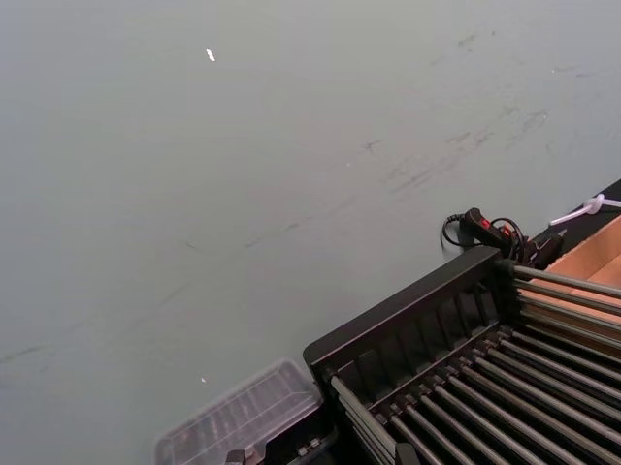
Question: Compute the norm of the vector from the point at x=140, y=450 to the point at x=479, y=107. (Unit: cm)
Answer: 55.3

Question: Looking at this photo, is the point at x=73, y=253 or the point at x=397, y=229 farther from where the picture was taken?
Answer: point at x=397, y=229

Question: What's the distance from my viewpoint to the point at x=479, y=107 in cm?
Answer: 47.4

Question: How far is the point at x=140, y=450 from me, looking through this camera in cm?
Answer: 40.1

